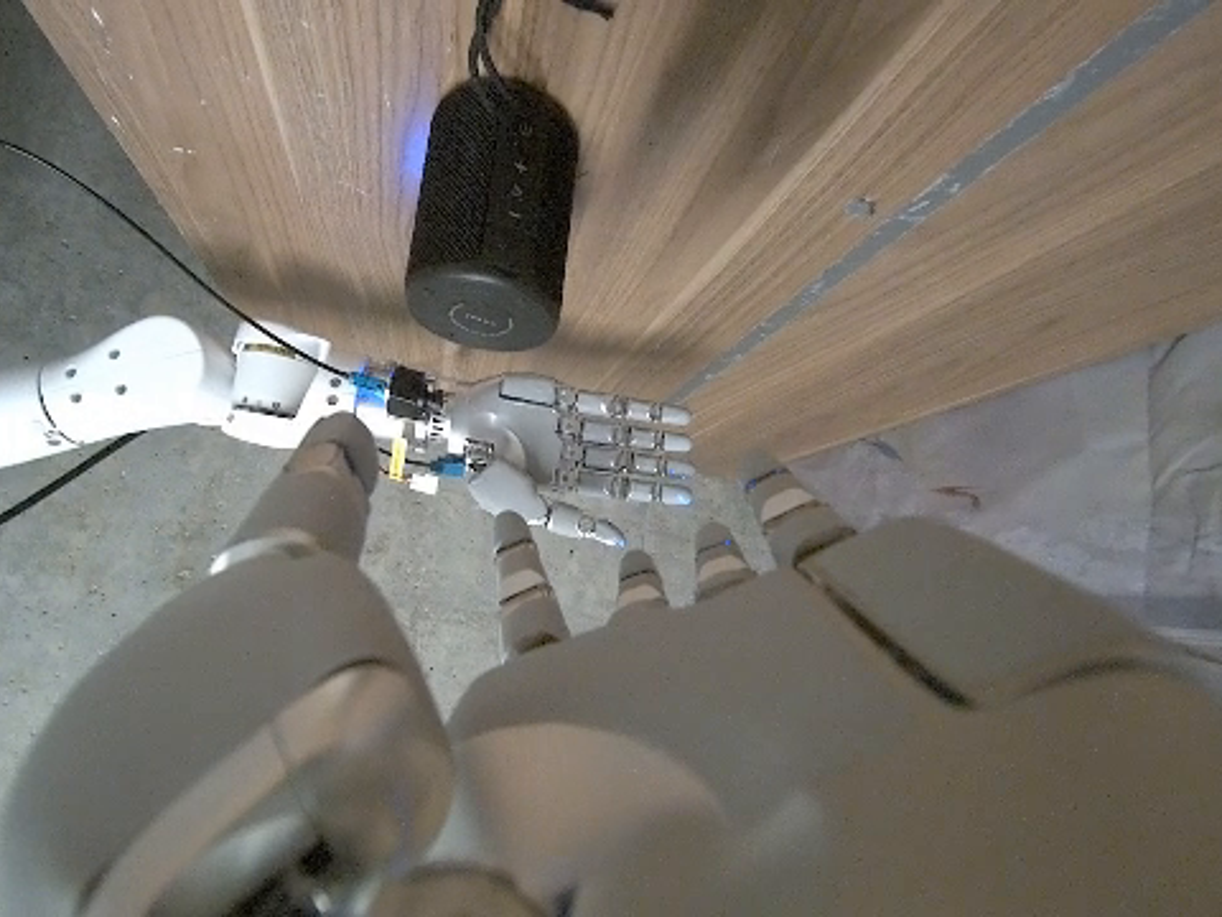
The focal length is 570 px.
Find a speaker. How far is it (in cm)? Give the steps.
Pixel: (502, 141)
Endpoints: (419, 203), (568, 224)
Apparent size = √((568 - 419)² + (224 - 203)²) = 150 px
Real size ≈ 7.1 cm
Distance from the camera = focal length · real size / apparent size = 570 · 7.1 / 150 = 27.0 cm
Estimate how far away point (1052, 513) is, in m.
0.46
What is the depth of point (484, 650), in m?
0.84
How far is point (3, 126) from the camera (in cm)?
84.5
